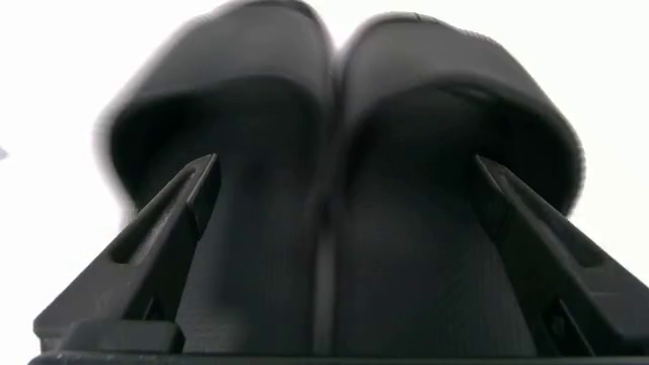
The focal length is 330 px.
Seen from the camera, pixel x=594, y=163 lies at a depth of twenty-one centimetres.
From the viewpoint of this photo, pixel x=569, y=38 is twenty-seven centimetres away.
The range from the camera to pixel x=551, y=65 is twenty-six centimetres.
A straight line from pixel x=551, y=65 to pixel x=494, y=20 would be six centimetres long.
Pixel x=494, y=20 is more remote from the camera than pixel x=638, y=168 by eight centimetres.
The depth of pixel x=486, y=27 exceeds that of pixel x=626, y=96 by five centimetres.
